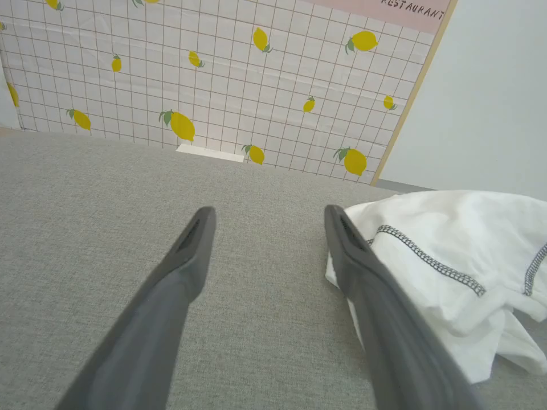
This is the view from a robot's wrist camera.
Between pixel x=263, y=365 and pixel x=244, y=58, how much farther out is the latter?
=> 599 millimetres.
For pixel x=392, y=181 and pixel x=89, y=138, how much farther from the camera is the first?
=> 770 millimetres.
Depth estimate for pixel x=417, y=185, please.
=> 1177 millimetres.
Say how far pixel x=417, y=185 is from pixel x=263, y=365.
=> 1173 millimetres.
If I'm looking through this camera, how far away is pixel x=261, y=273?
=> 247 millimetres.
